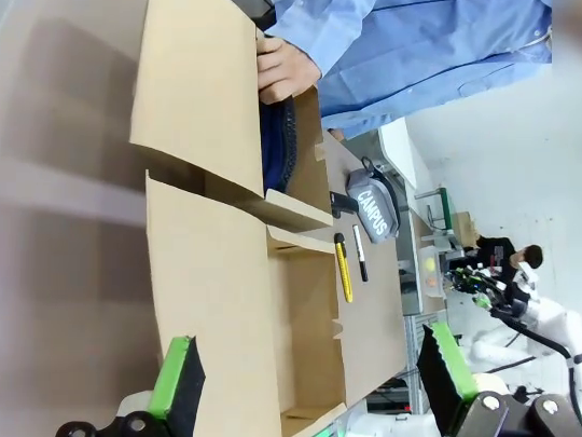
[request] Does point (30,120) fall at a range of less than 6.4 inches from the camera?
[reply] No
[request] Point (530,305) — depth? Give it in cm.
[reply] About 90.0 centimetres
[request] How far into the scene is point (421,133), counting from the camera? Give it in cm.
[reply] About 303.4 centimetres
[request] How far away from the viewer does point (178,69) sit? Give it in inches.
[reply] About 11.6 inches
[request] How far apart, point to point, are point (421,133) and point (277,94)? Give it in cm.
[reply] About 283.6 centimetres
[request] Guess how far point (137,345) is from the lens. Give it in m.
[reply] About 0.329 metres
